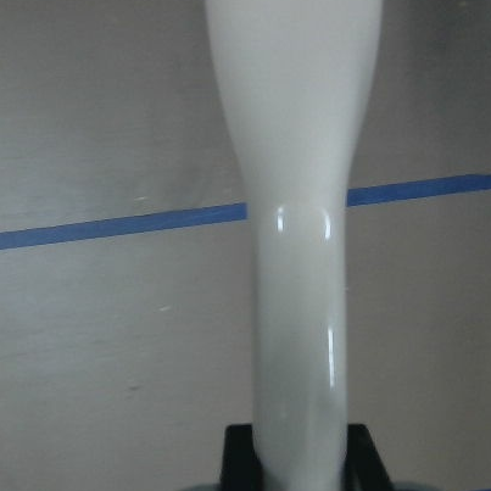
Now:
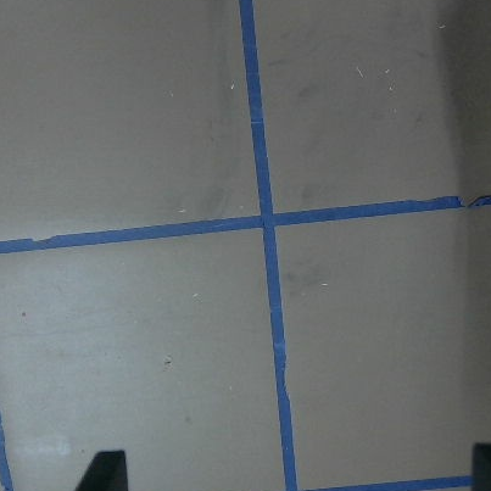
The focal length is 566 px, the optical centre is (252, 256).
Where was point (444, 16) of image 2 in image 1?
out of view
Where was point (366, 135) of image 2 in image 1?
[415, 81]
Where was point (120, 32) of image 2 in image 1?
out of view
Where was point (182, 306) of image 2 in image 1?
[149, 322]
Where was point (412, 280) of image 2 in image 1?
[462, 281]
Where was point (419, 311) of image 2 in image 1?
[467, 317]
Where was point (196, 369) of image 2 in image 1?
[173, 395]
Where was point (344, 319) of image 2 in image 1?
[367, 331]
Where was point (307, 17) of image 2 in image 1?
out of view
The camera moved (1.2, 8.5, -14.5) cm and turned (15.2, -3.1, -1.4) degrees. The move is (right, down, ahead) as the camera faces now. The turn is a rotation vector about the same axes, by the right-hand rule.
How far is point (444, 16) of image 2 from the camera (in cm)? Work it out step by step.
In image 1: out of view, so can't triangulate
Estimated depth ≈ 42.5 cm
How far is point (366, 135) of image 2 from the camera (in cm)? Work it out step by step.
In image 1: (415, 81)
Lens distortion: small
With the camera's turn undone = (415, 81) rotated by (-15.2, 3.1, 1.4) degrees = (443, 239)
Disparity in y = 239 - 135 = 104 px
Pixels from centre = 239 - 256 = -17 px
Depth = (focal length · move down - pixels from centre · move ahead) / disparity = (566 · 8.5 - (-17) · (-14.5)) / 104 = (4811 - 246.5) / 104 = 4564.5 / 104 = 43.9 cm
